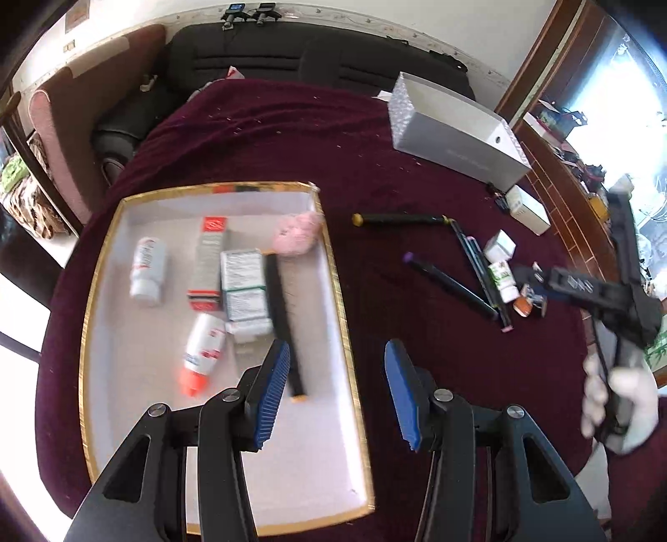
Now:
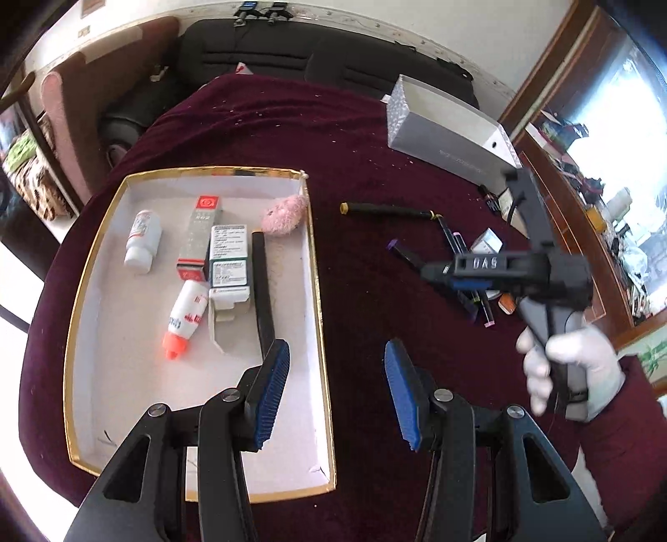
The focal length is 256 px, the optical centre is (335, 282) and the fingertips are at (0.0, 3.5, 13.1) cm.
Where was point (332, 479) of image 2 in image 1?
[370, 502]
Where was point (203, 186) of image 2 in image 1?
[207, 205]
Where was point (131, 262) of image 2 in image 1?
[138, 296]
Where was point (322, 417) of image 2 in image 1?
[357, 444]
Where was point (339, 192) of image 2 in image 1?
[349, 201]
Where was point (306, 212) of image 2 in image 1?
[321, 230]
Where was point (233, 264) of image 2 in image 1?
[250, 294]
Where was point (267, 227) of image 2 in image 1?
[280, 248]
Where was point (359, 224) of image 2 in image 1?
[373, 235]
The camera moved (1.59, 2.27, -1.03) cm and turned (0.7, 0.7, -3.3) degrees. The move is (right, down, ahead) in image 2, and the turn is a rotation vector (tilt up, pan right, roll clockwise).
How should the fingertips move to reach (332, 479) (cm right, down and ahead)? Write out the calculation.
Match in image 1: (370, 502)
Lens distortion: too large to triangulate
Depth by eye ≈ 14.6 cm
Right of the camera ≈ -0.2 cm
Down from the camera ≈ 14.4 cm
Offset = (right, down, depth) − fingertips = (-0.2, 14.4, 14.6) − (0.0, 3.5, 13.1) = (-0.2, 10.9, 1.5) cm
Is that point where the fingertips would close? no
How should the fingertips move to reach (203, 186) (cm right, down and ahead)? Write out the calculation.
Match in image 1: (207, 205)
Lens distortion: too large to triangulate
Depth by eye ≈ 26.0 cm
Right of the camera ≈ -15.7 cm
Down from the camera ≈ -11.3 cm
Offset = (right, down, depth) − fingertips = (-15.7, -11.3, 26.0) − (0.0, 3.5, 13.1) = (-15.7, -14.8, 12.9) cm
Is that point where the fingertips would close? no
